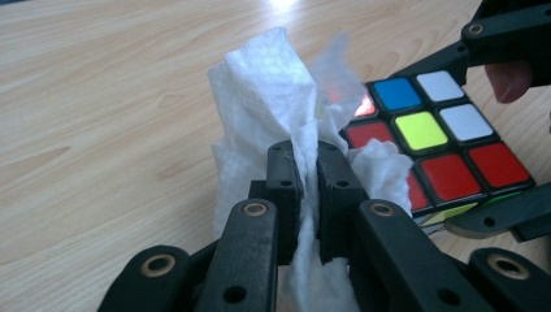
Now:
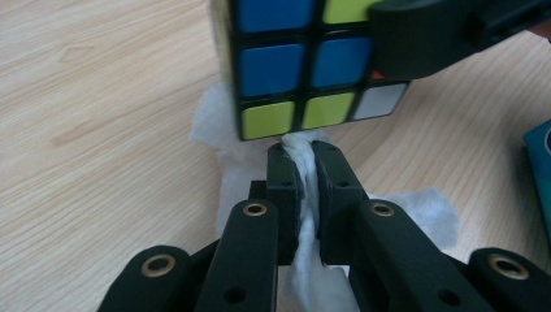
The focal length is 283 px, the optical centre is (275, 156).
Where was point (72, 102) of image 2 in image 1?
[169, 142]
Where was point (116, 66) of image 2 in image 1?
[202, 114]
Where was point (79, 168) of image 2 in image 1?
[178, 200]
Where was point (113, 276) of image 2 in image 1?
hidden
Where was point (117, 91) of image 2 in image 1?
[204, 136]
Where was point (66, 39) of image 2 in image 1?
[163, 87]
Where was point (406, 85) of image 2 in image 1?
moved
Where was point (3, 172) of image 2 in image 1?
[122, 198]
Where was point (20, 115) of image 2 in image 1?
[131, 151]
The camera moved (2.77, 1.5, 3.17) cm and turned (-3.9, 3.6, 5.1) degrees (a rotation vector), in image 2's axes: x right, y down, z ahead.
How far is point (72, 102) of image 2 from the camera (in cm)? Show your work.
In image 1: (169, 142)
Lens distortion: small
Corrected for the turn = (169, 142) rotated by (3.9, -3.6, -5.1) degrees = (146, 133)
Shift in x = 146 − 72 = 74 px
Pixels from centre = 146 − 275 = -129 px
Depth = (focal length × move right − pixels from centre × move ahead) ÷ shift = (283 × 2.77 − (-129) × 3.17) ÷ 74 = (783.91 − (-408.93)) ÷ 74 = 1192.84 ÷ 74 = 16.1 cm
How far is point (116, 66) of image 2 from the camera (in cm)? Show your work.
In image 1: (202, 114)
Lens distortion: small
Corrected for the turn = (202, 114) rotated by (3.9, -3.6, -5.1) degrees = (177, 101)
Shift in x = 177 − 116 = 61 px
Pixels from centre = 177 − 275 = -98 px
Depth = (focal length × move right − pixels from centre × move ahead) ÷ shift = (283 × 2.77 − (-98) × 3.17) ÷ 61 = (783.91 − (-310.66)) ÷ 61 = 1094.57 ÷ 61 = 17.9 cm
